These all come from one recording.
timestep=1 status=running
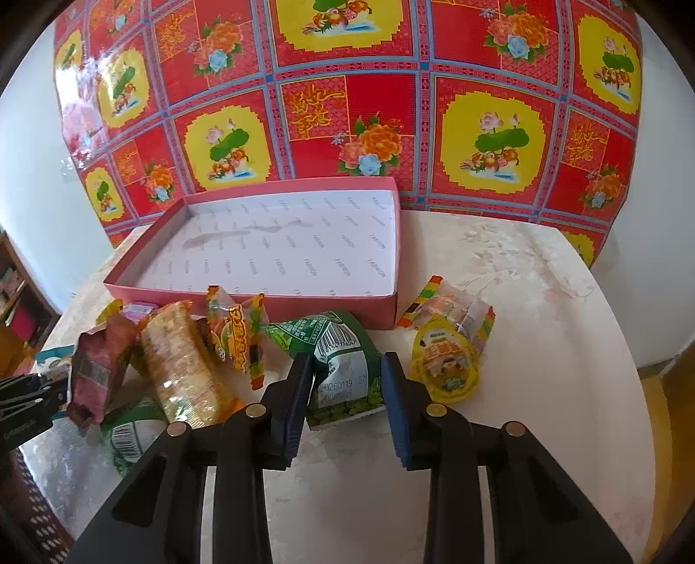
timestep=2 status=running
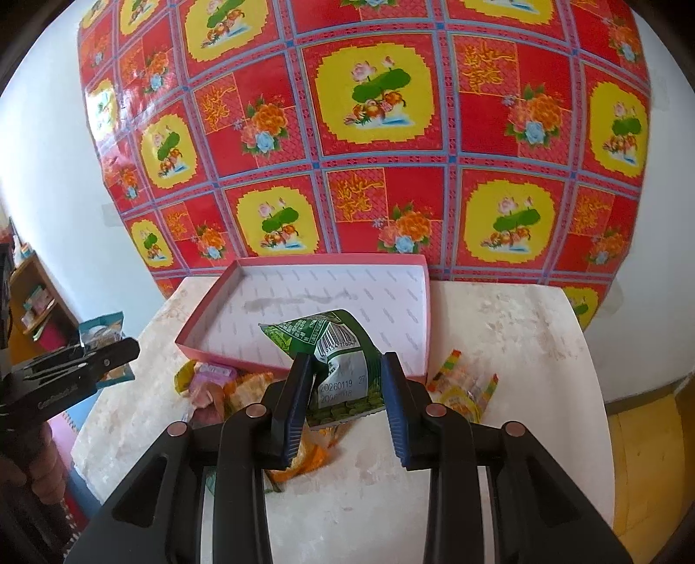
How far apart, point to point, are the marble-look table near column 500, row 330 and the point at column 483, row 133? ~20.6 cm
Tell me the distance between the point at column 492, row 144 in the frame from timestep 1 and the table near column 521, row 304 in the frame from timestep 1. ~16.2 cm
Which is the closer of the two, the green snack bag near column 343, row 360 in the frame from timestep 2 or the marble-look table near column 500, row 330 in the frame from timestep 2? the green snack bag
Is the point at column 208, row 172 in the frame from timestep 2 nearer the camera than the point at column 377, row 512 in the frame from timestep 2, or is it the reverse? the point at column 377, row 512 in the frame from timestep 2
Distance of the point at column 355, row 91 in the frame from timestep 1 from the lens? ~20.0 cm
